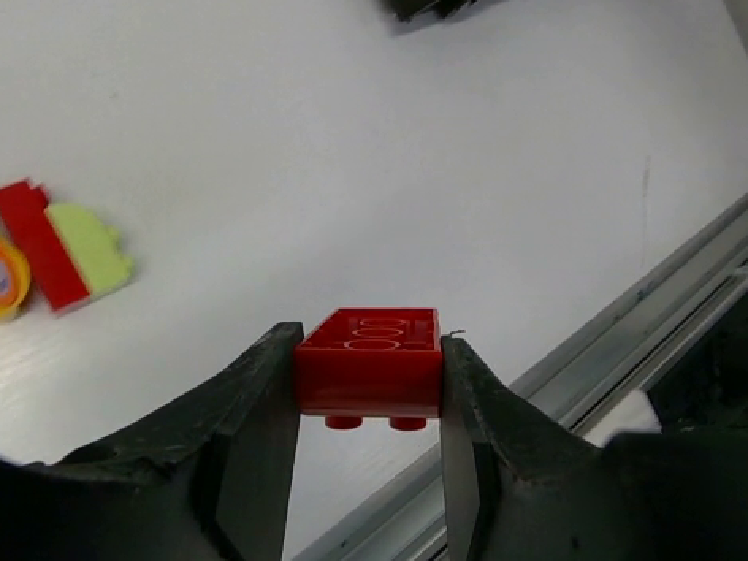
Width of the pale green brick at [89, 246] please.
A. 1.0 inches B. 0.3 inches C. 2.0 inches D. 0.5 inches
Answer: A. 1.0 inches
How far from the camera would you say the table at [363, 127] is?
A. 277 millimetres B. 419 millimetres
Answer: B. 419 millimetres
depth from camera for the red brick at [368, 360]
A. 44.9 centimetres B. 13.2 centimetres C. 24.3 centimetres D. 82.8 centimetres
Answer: B. 13.2 centimetres
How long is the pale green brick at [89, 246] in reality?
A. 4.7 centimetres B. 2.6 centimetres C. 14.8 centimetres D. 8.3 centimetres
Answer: A. 4.7 centimetres
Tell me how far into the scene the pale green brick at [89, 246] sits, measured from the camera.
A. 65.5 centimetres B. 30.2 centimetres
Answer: B. 30.2 centimetres
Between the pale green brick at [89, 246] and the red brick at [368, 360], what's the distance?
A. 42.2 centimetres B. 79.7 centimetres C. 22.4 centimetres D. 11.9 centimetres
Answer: C. 22.4 centimetres
